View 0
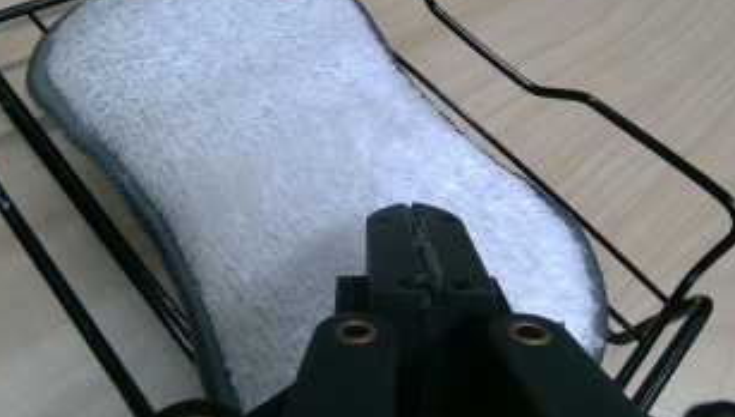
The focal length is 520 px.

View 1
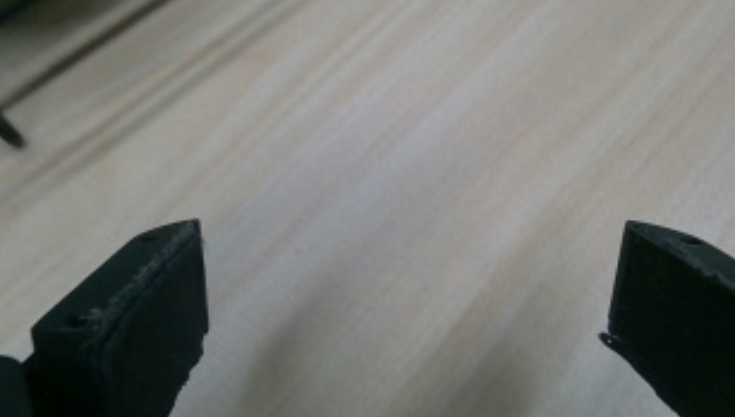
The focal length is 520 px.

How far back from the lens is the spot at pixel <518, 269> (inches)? 5.2
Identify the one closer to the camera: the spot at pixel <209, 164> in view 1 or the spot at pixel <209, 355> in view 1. spot at pixel <209, 355> in view 1
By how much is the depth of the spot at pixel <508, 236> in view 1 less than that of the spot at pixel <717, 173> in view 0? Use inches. 3.8
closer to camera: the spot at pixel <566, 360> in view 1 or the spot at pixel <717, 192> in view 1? spot at pixel <566, 360> in view 1
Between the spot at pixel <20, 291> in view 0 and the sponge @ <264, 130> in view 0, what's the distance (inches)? 3.4
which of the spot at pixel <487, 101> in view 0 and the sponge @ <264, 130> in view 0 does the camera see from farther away spot at pixel <487, 101> in view 0
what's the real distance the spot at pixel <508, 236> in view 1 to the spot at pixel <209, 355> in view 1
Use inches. 3.2
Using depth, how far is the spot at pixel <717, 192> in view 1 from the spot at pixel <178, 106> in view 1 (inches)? 6.1
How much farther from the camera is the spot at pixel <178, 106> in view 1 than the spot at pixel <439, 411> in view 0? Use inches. 2.9
